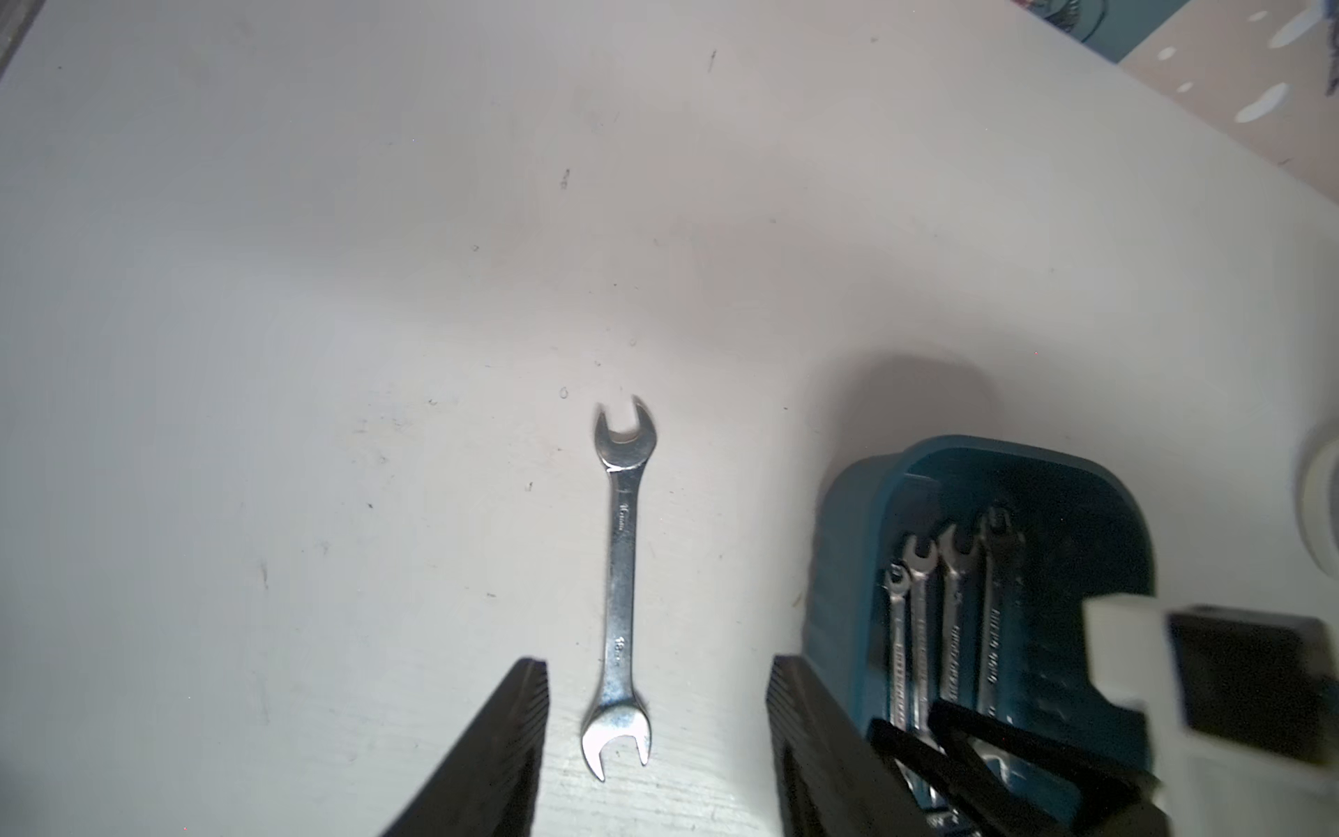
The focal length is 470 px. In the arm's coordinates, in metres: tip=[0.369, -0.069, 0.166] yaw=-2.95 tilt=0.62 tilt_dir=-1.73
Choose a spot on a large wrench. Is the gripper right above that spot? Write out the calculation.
Large wrench: at (616, 719)
Going straight down, the gripper lands at: (594, 547)
Error right in the picture ≈ 0.012 m
Error up in the picture ≈ -0.080 m
Picture right, in the arm's axes = (cos(yaw), sin(yaw)) = (cos(-2.95), sin(-2.95)) = (-0.982, -0.190)
Picture up, in the arm's axes = (-sin(yaw), cos(yaw)) = (0.190, -0.982)
Move = error right * picture right + error up * picture up = 0.012 * (-0.982, -0.190) + (-0.080) * (0.190, -0.982) = (-0.027, 0.076) m
Goal = tip + move = (0.369, -0.069) + (-0.027, 0.076) = (0.342, 0.007) m
Distance to move = sqrt((-0.027)^2 + 0.076^2) = 0.081 m
Lined up (within 0.02 m)? 0.081 >= 0.02, so no
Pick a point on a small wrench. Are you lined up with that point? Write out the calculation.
Small wrench: at (959, 562)
Going straight down, the gripper lands at: (594, 547)
Error right in the picture ≈ 0.218 m
Error up in the picture ≈ -0.015 m
Picture right, in the arm's axes = (cos(yaw), sin(yaw)) = (cos(-2.95), sin(-2.95)) = (-0.982, -0.190)
Picture up, in the arm's axes = (-sin(yaw), cos(yaw)) = (0.190, -0.982)
Move = error right * picture right + error up * picture up = 0.218 * (-0.982, -0.190) + (-0.015) * (0.190, -0.982) = (-0.217, -0.027) m
Goal = tip + move = (0.369, -0.069) + (-0.217, -0.027) = (0.152, -0.096) m
Distance to move = sqrt((-0.217)^2 + (-0.027)^2) = 0.219 m
Lined up (within 0.02 m)? 0.219 >= 0.02, so no
